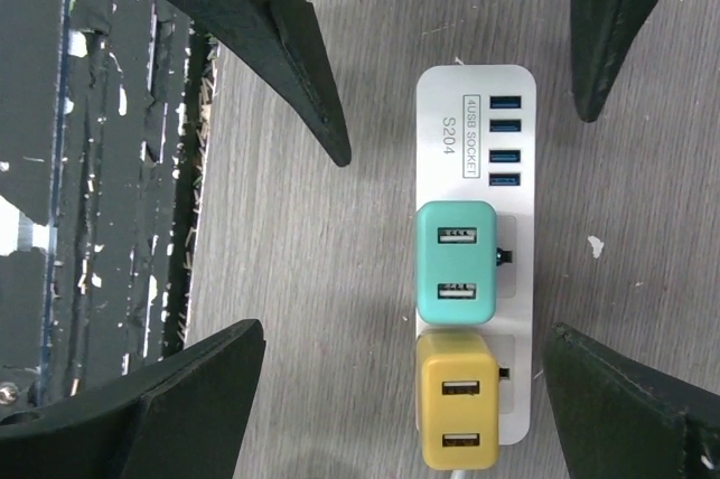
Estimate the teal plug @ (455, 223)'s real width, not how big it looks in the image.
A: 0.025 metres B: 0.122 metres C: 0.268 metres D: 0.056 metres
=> A
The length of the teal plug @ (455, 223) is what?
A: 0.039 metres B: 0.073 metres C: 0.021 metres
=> A
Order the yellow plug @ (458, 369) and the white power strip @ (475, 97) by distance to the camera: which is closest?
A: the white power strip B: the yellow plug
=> B
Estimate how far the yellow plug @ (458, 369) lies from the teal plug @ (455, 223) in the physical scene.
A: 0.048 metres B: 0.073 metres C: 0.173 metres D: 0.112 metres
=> A
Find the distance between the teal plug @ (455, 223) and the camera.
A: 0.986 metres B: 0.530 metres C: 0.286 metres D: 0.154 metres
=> D
